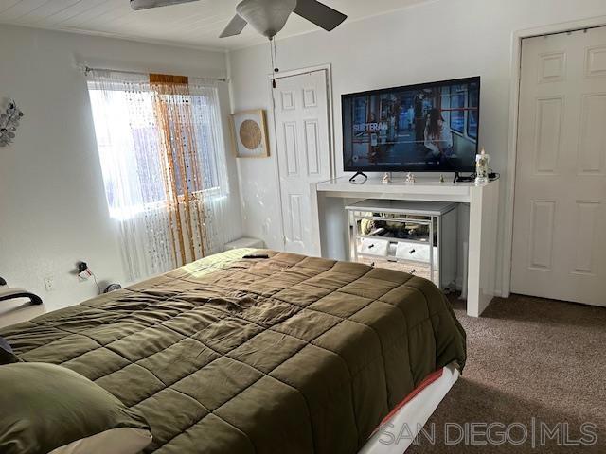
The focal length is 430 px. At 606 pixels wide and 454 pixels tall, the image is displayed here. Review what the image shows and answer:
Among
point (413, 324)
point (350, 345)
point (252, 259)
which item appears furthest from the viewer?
point (252, 259)

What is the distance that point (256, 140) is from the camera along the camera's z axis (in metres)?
4.85

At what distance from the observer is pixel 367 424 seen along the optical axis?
1.56m

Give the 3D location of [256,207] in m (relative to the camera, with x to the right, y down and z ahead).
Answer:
(-0.55, -0.23, 5.12)

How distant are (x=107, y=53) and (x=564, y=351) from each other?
4203 mm

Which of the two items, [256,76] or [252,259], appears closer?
[252,259]

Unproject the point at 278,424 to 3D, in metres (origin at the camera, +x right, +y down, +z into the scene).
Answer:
(-0.07, 0.58, 1.27)

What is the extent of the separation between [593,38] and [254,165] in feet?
10.9

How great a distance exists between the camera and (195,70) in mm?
4543

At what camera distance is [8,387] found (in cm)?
113

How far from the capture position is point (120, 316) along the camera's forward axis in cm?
203

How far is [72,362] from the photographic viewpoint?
1.60 m

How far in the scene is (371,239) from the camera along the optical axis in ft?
12.5

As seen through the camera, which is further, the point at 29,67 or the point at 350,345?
the point at 29,67

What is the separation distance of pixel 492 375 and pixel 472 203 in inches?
47.1

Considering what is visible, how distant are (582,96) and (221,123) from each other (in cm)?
340

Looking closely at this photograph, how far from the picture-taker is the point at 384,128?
3.68 meters

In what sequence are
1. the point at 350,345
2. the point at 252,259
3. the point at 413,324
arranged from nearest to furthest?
1. the point at 350,345
2. the point at 413,324
3. the point at 252,259

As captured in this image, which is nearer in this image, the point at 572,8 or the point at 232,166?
the point at 572,8

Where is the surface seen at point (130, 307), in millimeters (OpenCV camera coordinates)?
(-846, 396, 2125)

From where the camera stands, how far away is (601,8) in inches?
113

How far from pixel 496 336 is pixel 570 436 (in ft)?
3.17

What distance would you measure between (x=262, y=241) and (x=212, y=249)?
1.95 ft
